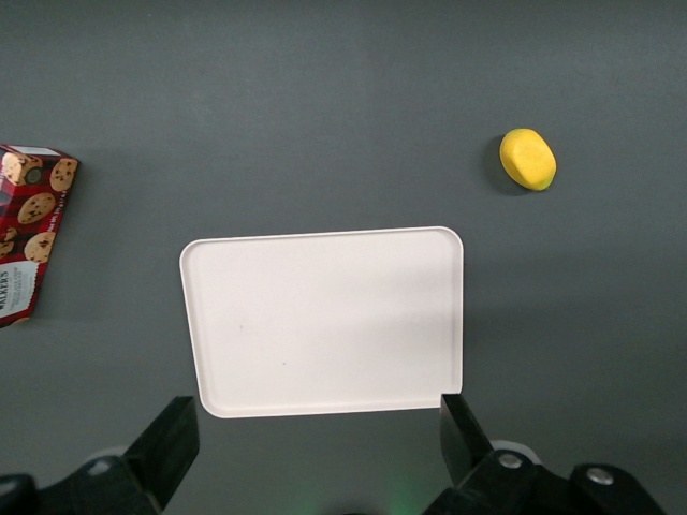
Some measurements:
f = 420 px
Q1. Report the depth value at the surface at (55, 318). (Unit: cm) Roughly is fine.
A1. Somewhere near 58 cm.

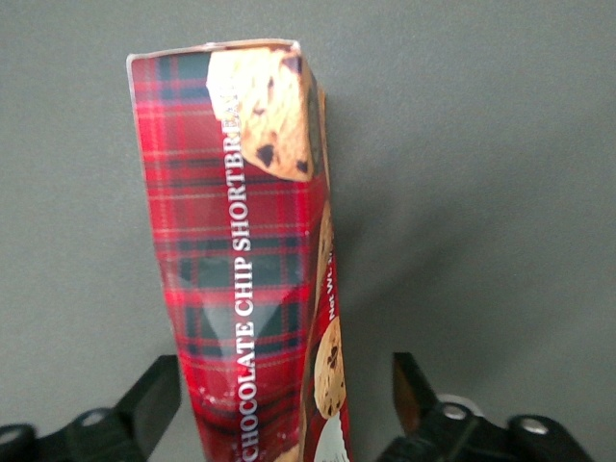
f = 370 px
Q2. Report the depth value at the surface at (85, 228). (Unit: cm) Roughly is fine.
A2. Somewhere near 18 cm.

